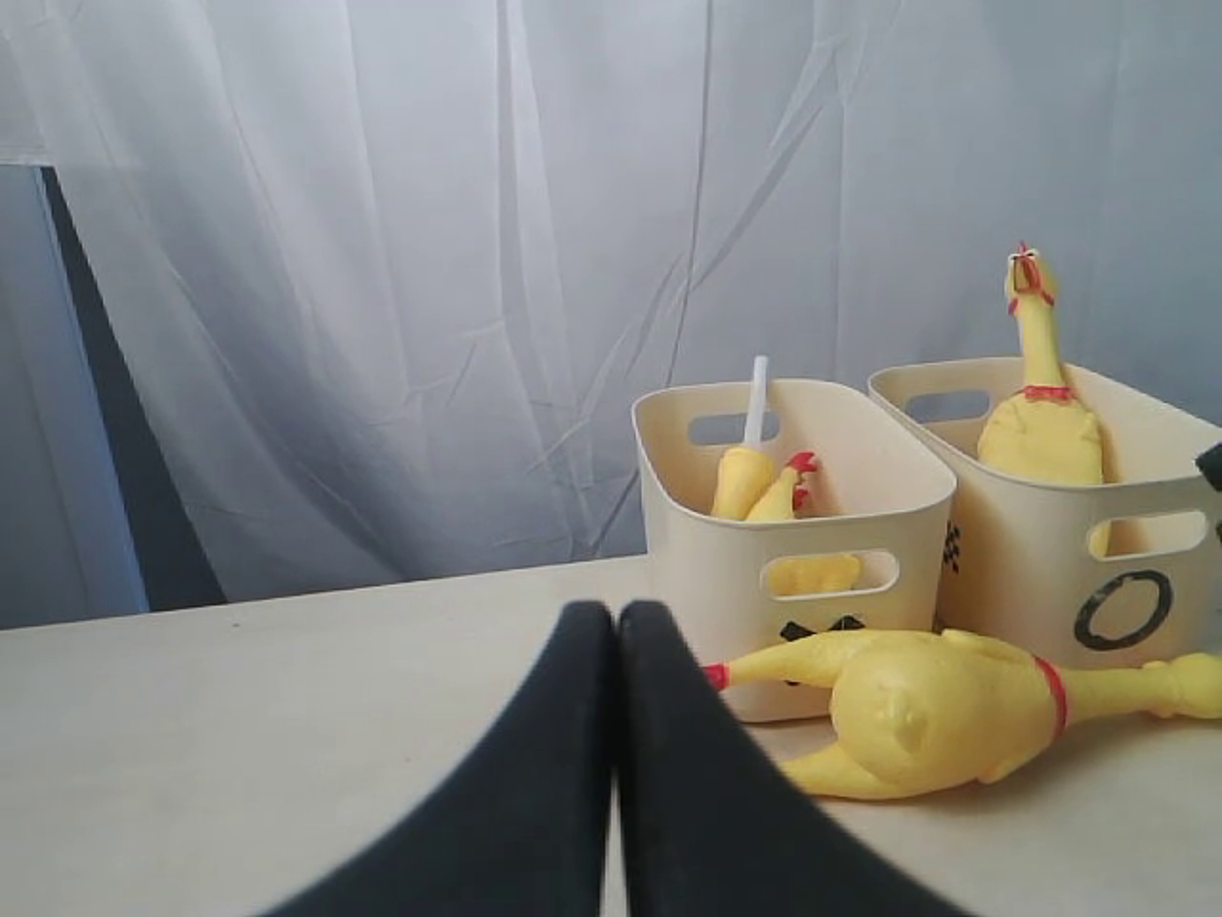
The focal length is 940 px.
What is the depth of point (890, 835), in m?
0.496
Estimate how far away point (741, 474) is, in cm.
68.4
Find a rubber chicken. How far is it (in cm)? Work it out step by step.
Position in the image: (936, 711)
Edges: (963, 631), (963, 782)
Size in pixels = 782 - 631 = 151 px
True size ≈ 7.9 cm
Distance = focal length × true size / size in pixels = 940 × 7.9 / 151 = 49.2 cm
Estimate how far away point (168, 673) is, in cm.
66.0
